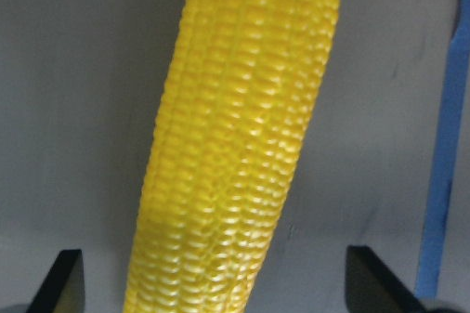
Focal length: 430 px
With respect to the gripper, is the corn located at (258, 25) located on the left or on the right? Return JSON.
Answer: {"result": "right"}
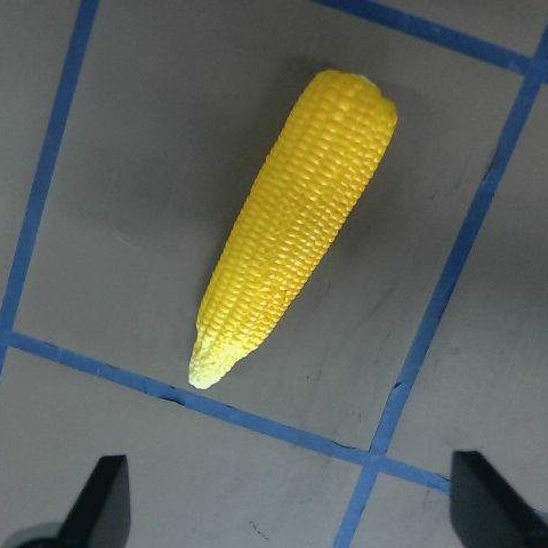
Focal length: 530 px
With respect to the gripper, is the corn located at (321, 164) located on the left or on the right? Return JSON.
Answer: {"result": "right"}
